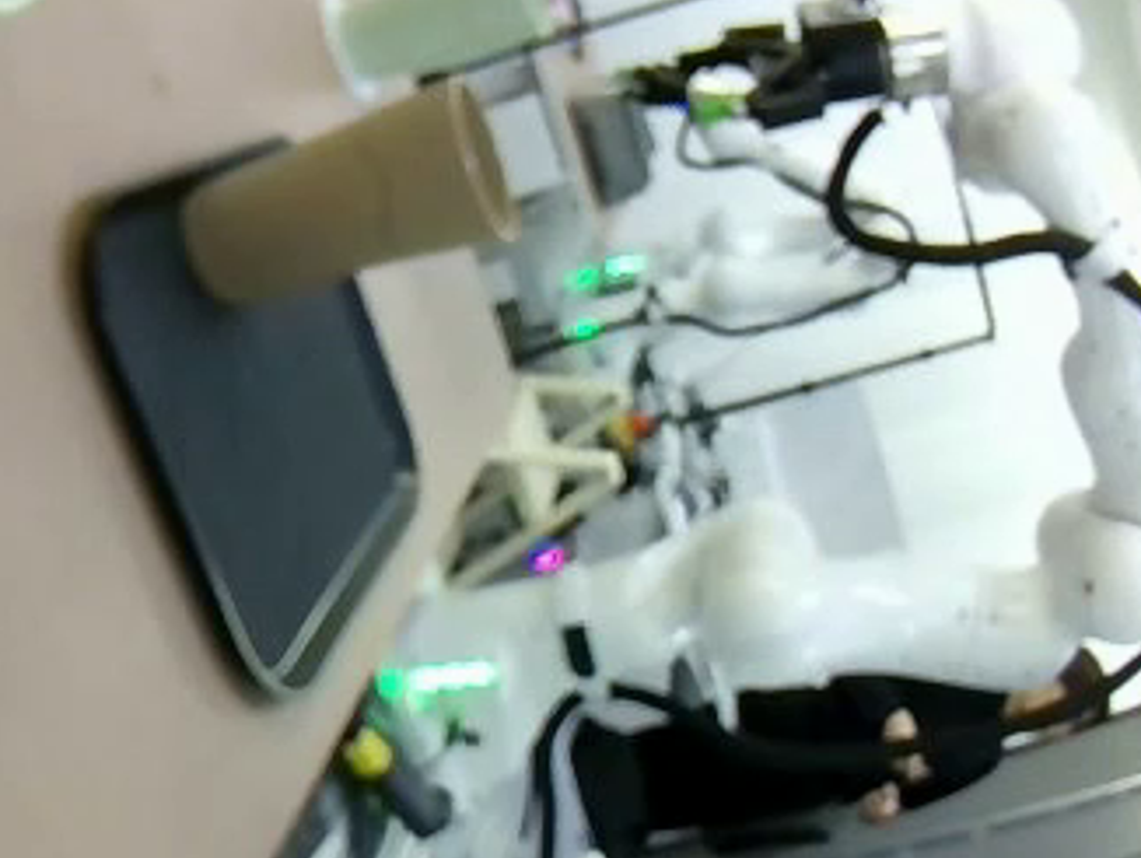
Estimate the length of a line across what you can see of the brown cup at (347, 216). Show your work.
Real size ≈ 6.6 cm
Edge pixels: (321, 138), (363, 264)
Size in the image = sqrt((363 - 321)^2 + (264 - 138)^2) = 133 px
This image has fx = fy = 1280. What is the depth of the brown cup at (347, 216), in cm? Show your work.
Distance = focal length * real size / size in the image = 1280 * 6.6 / 133 = 63.5 cm
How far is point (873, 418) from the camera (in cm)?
285.6
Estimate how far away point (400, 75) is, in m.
1.11
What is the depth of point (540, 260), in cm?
262.5
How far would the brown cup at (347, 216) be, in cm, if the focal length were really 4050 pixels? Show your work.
Distance = focal length * real size / size in the image = 4050 * 6.6 / 133 = 201.0 cm
